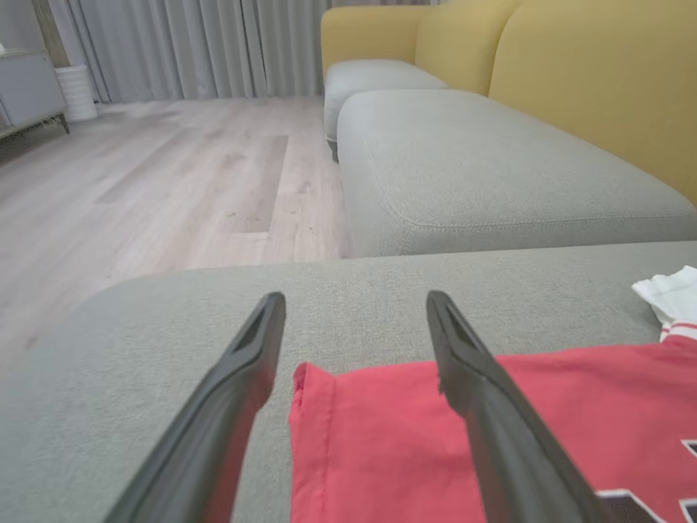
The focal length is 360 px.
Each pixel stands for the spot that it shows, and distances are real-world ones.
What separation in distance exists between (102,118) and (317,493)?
336.1 cm

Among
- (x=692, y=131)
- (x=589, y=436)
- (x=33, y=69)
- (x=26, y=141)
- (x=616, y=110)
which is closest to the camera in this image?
(x=589, y=436)

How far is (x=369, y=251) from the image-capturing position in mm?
624

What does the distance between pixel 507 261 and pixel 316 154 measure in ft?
5.334

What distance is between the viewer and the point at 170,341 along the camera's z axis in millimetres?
285

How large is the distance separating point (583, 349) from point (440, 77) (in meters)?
2.037

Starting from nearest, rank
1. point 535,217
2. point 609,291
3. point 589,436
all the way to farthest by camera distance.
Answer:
1. point 589,436
2. point 609,291
3. point 535,217

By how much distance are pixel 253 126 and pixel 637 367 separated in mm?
2497

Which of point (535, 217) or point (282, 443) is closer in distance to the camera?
point (282, 443)

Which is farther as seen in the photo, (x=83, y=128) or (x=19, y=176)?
(x=83, y=128)

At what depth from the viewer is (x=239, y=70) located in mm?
3193

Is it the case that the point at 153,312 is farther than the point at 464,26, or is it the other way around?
the point at 464,26

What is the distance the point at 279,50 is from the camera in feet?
10.327

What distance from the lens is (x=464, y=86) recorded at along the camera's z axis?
163.4 cm

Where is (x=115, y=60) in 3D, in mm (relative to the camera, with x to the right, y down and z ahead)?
(-1982, -1709, 3032)

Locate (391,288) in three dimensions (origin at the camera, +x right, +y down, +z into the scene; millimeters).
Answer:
(40, 25, 330)

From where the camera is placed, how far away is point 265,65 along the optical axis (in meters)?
3.193

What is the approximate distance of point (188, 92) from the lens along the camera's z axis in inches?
127.16

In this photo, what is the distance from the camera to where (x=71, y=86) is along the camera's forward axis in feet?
7.936

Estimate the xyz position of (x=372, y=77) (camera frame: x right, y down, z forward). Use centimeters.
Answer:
(11.8, -88.4, 172.7)

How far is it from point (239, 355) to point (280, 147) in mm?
2037

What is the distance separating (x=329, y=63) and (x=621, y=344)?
9.358 feet

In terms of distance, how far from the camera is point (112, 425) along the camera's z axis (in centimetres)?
22.2
